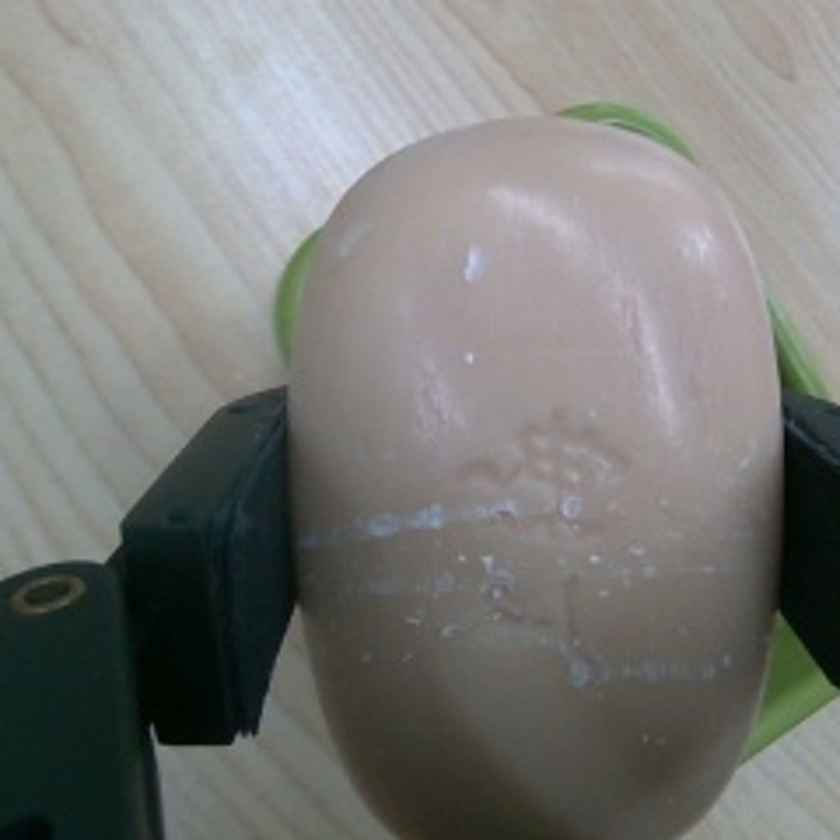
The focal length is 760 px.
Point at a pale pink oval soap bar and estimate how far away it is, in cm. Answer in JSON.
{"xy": [533, 393], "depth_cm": 7.6}
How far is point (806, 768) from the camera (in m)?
0.180
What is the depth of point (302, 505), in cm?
8.5
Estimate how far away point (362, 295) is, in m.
0.080
